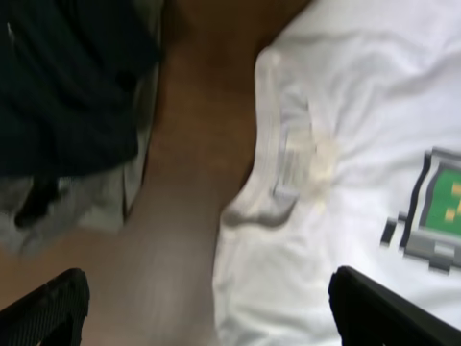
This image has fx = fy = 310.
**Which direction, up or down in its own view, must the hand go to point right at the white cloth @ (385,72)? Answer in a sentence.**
In the wrist camera frame, the gripper points at the white cloth @ (385,72) by going up.

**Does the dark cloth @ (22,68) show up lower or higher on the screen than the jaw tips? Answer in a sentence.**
The dark cloth @ (22,68) is higher in the shot.

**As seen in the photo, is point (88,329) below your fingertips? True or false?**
True.

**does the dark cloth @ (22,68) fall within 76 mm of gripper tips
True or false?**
False

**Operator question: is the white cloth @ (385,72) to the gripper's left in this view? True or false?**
False

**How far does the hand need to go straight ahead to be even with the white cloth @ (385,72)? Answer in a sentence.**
The white cloth @ (385,72) lies ahead of the gripper tips, along the gripper axis, by 231 mm.

